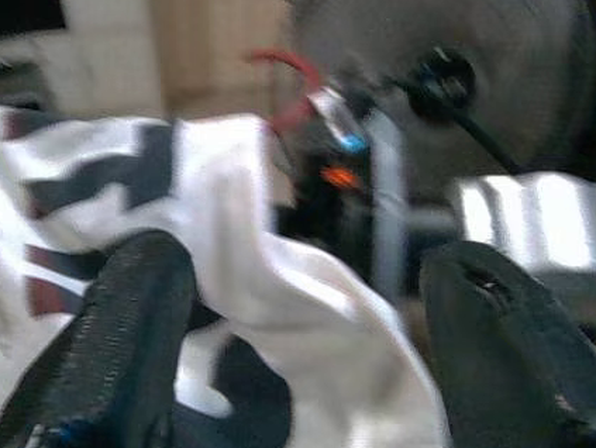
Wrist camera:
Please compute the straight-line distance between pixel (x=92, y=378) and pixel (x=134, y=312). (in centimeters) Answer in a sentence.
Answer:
In the real scene, pixel (x=92, y=378) and pixel (x=134, y=312) are separated by 1.2 centimeters, point to point.
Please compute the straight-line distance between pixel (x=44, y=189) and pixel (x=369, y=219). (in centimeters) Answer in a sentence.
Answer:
In the real scene, pixel (x=44, y=189) and pixel (x=369, y=219) are separated by 16.4 centimeters, point to point.
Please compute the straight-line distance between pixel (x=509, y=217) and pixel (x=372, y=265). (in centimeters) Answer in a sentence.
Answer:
In the real scene, pixel (x=509, y=217) and pixel (x=372, y=265) are separated by 5.9 centimeters, point to point.
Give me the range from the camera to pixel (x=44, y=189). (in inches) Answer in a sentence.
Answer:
In camera coordinates, pixel (x=44, y=189) has a depth of 11.0 inches.
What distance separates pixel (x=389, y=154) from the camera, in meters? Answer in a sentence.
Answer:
Seen from the camera, pixel (x=389, y=154) lies at a depth of 0.251 meters.
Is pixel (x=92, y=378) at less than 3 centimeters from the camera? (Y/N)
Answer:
N
